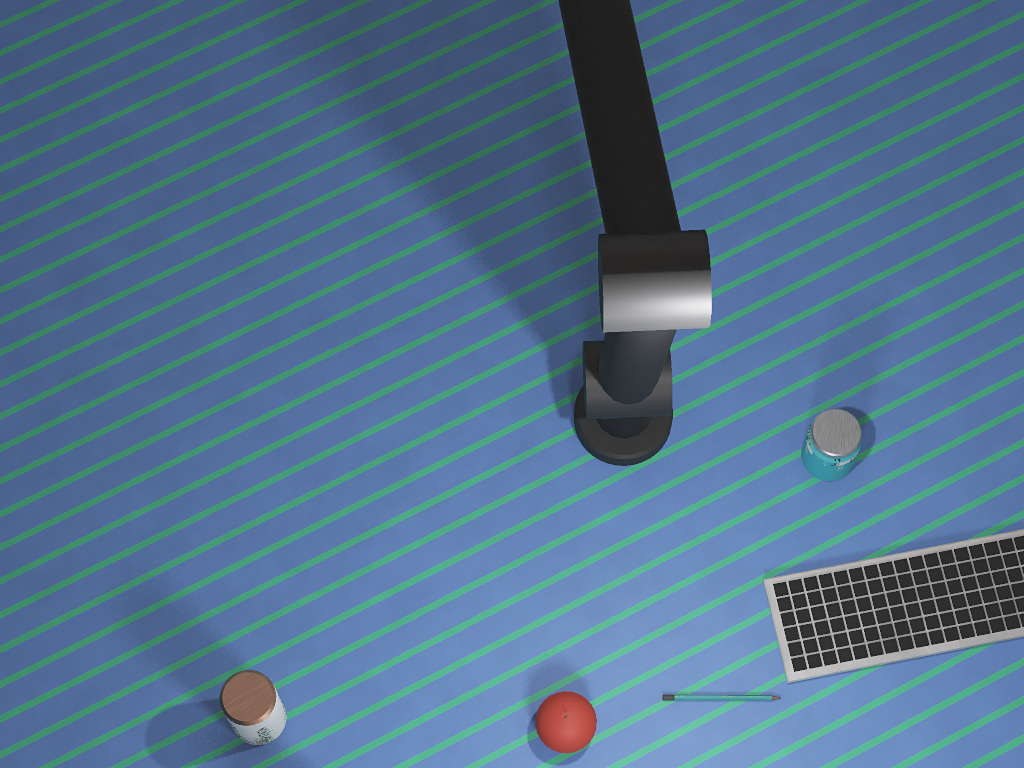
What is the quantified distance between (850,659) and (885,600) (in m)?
0.087

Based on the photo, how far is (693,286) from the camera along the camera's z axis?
7.096 feet

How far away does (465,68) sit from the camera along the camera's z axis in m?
3.084

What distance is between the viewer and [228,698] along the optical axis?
8.750ft

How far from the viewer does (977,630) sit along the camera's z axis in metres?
2.792

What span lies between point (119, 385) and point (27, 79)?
46.3cm

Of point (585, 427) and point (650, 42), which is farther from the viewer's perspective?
point (650, 42)

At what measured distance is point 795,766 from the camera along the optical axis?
9.037ft

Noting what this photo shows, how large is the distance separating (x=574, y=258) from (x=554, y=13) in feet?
1.185

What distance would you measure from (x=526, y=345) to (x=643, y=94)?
0.704 metres

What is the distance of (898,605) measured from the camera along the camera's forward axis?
9.209 feet

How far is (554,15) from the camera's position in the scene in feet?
10.204

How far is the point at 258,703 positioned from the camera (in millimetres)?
2664

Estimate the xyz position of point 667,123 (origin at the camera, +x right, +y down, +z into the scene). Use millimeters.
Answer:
(206, -346, 3052)

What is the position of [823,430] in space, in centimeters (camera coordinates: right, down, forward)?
(37.9, 5.7, 279.7)

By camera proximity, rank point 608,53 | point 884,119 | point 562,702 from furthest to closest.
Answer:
1. point 884,119
2. point 562,702
3. point 608,53

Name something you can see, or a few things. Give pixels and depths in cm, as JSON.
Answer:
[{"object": "keyboard", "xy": [899, 606], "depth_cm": 280.4}, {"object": "can", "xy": [253, 707], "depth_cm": 266.3}]

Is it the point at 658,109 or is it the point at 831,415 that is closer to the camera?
the point at 831,415
